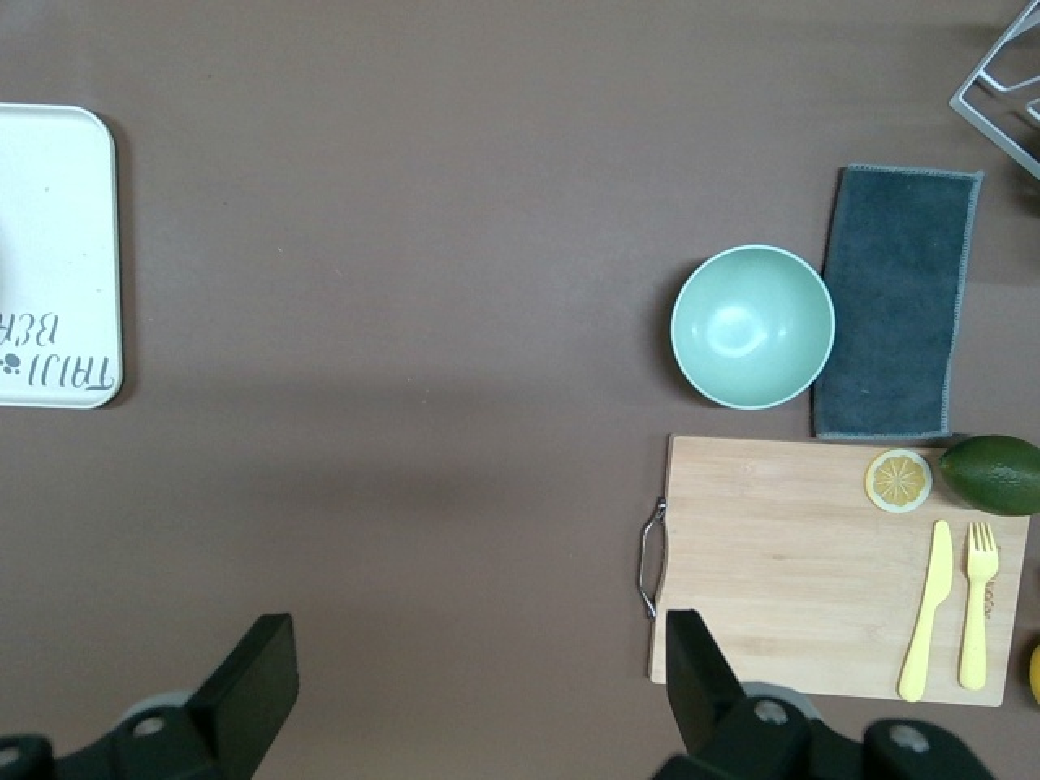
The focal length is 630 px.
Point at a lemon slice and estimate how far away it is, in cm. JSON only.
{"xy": [897, 480], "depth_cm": 55.8}
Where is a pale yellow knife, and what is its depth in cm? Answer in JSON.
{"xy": [940, 564], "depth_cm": 56.8}
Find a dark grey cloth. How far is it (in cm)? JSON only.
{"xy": [901, 226], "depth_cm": 54.4}
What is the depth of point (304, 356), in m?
0.570
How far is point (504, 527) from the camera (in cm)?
58.3
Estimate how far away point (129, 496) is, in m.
0.588
